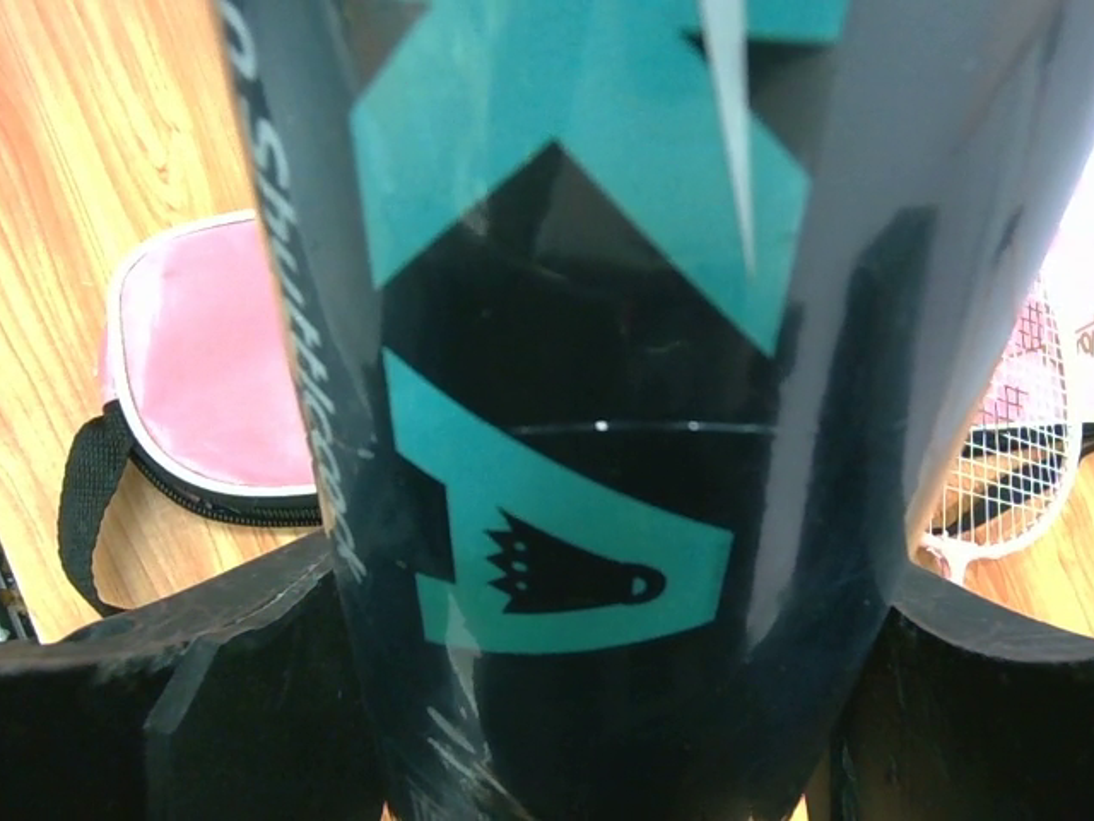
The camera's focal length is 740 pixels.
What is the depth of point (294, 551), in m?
0.103
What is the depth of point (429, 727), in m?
0.076
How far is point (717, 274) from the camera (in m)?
0.047
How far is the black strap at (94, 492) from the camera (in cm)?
21.9
